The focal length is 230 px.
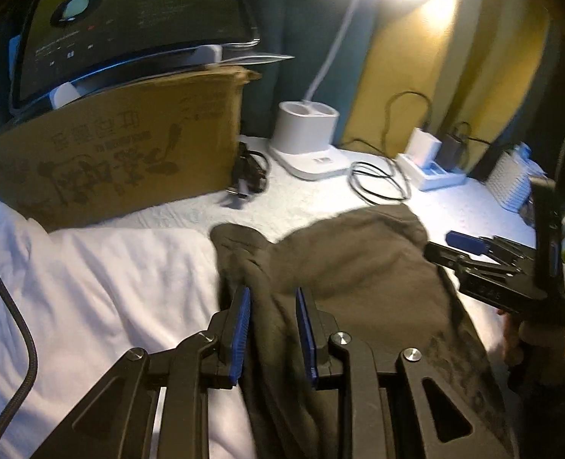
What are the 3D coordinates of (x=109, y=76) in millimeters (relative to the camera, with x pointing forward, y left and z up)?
(119, 139, 127)

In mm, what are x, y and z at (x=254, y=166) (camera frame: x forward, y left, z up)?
(264, 32, 74)

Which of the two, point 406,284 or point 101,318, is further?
point 406,284

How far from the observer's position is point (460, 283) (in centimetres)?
14.4

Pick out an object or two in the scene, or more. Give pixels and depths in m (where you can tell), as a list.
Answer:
- braided cable (24, 328)
- cardboard box (122, 166): 0.165 m
- white cloth (103, 279): 0.116 m
- screen (133, 25)
- olive-brown garment (350, 272): 0.182 m

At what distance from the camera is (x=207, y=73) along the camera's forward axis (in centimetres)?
14.7

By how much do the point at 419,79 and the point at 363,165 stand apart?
0.171 meters

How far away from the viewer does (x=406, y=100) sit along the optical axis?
28.3 cm

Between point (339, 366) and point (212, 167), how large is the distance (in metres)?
0.206

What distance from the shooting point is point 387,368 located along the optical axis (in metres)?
0.063

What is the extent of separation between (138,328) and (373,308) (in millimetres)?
168

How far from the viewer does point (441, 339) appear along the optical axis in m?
0.151

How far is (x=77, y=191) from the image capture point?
151mm

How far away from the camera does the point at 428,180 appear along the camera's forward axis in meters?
0.321

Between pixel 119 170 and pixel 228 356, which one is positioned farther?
pixel 119 170

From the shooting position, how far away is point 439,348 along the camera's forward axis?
14.5 centimetres

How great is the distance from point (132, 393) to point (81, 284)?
4.14 inches

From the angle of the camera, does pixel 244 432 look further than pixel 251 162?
No
